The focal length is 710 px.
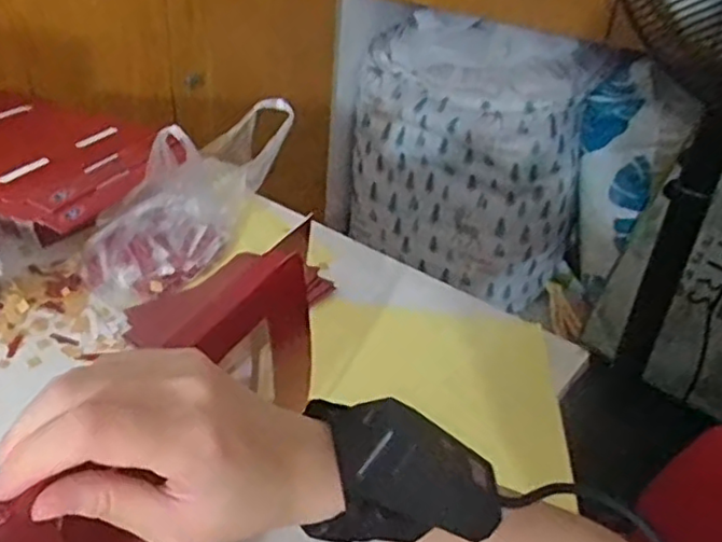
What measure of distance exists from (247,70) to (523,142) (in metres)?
0.558

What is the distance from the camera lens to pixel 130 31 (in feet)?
3.327

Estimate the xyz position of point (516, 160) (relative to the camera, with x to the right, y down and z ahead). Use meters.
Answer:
(0.309, -0.221, 1.430)

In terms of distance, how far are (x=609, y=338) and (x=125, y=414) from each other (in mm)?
1256

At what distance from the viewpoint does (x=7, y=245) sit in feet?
2.290

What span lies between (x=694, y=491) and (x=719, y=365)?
0.581m

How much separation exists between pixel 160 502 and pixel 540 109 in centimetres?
125.8

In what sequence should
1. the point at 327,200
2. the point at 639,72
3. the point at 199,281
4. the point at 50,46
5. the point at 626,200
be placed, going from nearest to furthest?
the point at 199,281
the point at 50,46
the point at 639,72
the point at 626,200
the point at 327,200

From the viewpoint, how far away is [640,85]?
51.36 inches

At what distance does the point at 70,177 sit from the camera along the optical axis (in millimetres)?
679

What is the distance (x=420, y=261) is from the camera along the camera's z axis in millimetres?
1628

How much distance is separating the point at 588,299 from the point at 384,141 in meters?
0.561

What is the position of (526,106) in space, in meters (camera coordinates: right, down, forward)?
(0.315, -0.315, 1.374)

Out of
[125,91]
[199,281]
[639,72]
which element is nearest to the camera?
[199,281]

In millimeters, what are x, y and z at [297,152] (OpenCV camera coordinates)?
(-140, -263, 1565)

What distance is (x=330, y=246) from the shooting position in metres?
0.743

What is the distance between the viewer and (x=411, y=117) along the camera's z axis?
1486mm

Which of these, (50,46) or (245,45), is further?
(245,45)

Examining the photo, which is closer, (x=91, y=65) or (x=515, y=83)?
(x=91, y=65)

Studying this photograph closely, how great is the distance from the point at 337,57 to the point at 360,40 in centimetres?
6.9

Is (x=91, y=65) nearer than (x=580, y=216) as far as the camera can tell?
Yes

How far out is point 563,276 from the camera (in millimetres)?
1601

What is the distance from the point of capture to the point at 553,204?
1.474 meters
